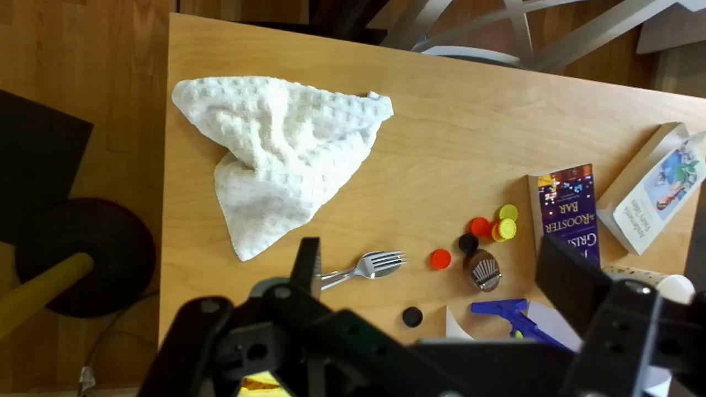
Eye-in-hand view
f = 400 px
Depth comparison between the surface at x=536, y=22 and the surface at x=212, y=246: which is farther? Tell me briefly. That's the surface at x=536, y=22.
Quick check: how far is the surface at x=536, y=22 from the surface at x=427, y=207? No need to be exact. Tell me briefly. Estimated: 126 cm.
Compare the depth of the surface at x=678, y=369 and the surface at x=427, y=207; which is closer to the camera? Tell me briefly. Going with the surface at x=678, y=369.
How far is it from the surface at x=212, y=246 over to the surface at x=678, y=369? No need to be exact. Tell me briefly. Looks like 51 cm.
I want to know how far the surface at x=120, y=175 is from the surface at x=2, y=284. No need to be exact. Tell me briefly. approx 46 cm
Tell me the distance from the viewpoint to the surface at x=120, y=175. No need to be exact. Tell me briefly. I'd say 122 cm.
From the camera's point of view, is the surface at x=78, y=155 more than 70 cm away? Return a boolean. true
Find the depth of the surface at x=2, y=284. No need to be exact. Tell me briefly. That's 119 cm.
